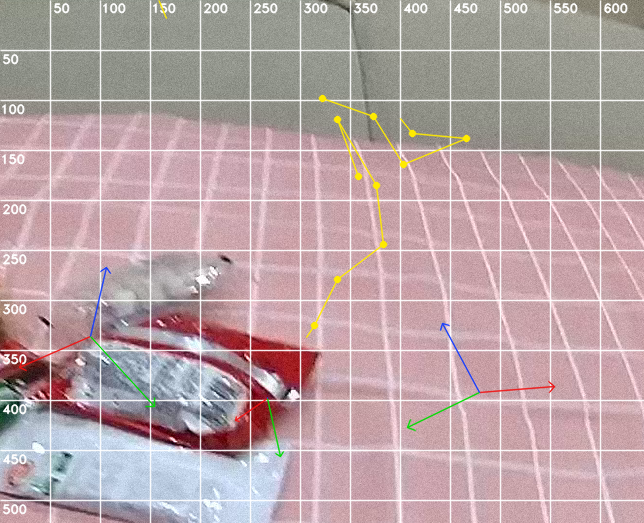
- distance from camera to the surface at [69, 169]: 534 millimeters
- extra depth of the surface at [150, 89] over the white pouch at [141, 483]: 374 millimeters
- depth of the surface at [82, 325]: 391 millimeters
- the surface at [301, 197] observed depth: 529 millimeters
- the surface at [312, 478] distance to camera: 329 millimeters
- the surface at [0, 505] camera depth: 290 millimeters
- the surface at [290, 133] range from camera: 650 millimeters
